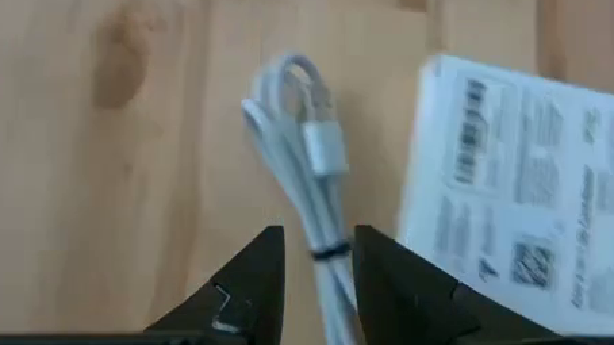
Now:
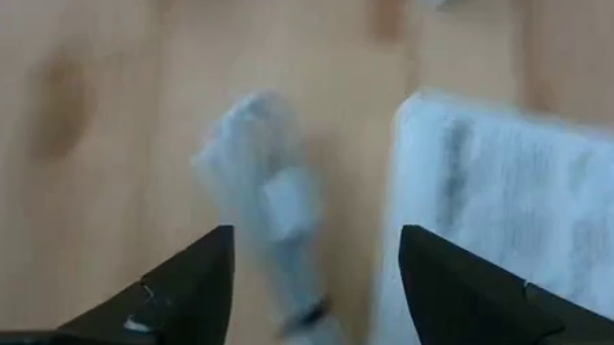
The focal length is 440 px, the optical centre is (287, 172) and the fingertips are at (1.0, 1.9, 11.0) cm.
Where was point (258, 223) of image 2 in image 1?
[294, 166]
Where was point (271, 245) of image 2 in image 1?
[305, 181]
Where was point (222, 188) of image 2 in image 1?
[261, 137]
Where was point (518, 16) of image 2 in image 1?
out of view
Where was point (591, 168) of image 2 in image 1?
[602, 124]
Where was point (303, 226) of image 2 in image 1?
[332, 170]
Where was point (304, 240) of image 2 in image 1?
[334, 179]
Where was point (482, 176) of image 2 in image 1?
[500, 127]
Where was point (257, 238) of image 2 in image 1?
[293, 176]
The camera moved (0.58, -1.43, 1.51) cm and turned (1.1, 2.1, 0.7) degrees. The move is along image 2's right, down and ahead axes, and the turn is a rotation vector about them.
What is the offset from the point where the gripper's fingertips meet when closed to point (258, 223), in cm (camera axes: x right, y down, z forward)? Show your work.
In image 1: (294, 166)
Lens distortion: small
Without the rotation = (294, 166) rotated by (-1.1, -2.1, -0.7) degrees = (278, 174)
Disparity in y = 174 − 223 = -49 px
Pixels from centre = 174 − 172 = 2 px
Depth = (focal length × move down − pixels from centre × move ahead) / disparity = (440 × (-1.43) − 2 × 1.51) / (-49) = (-629.2 − 3.02) / (-49) = -632.22 / (-49) = 12.9 cm
Right of the camera = (x − centre x) × depth / focal length = (258 − 287) × 12.9 / 440 = -0.9 cm
Down from the camera = (y − centre y) × depth / focal length = (223 − 172) × 12.9 / 440 = 1.5 cm
Offset = (right, down, depth) − fingertips = (-0.9, 1.5, 12.9) − (1.0, 1.9, 11.0) = (-1.9, -0.4, 1.9) cm
Between the fingers? no
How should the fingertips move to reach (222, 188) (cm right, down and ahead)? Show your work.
In image 1: (261, 137)
Lens distortion: small
Without the rotation = (261, 137) rotated by (-1.1, -2.1, -0.7) degrees = (244, 146)
Disparity in y = 146 − 188 = -42 px
Pixels from centre = 146 − 172 = -26 px
Depth = (focal length × move down − pixels from centre × move ahead) / disparity = (440 × (-1.43) − (-26) × 1.51) / (-42) = (-629.2 − (-39.26)) / (-42) = -589.94 / (-42) = 14.0 cm
Right of the camera = (x − centre x) × depth / focal length = (222 − 287) × 14.0 / 440 = -2.1 cm
Down from the camera = (y − centre y) × depth / focal length = (188 − 172) × 14.0 / 440 = 0.5 cm
Offset = (right, down, depth) − fingertips = (-2.1, 0.5, 14.0) − (1.0, 1.9, 11.0) = (-3.1, -1.4, 3.0) cm
Between the fingers? no
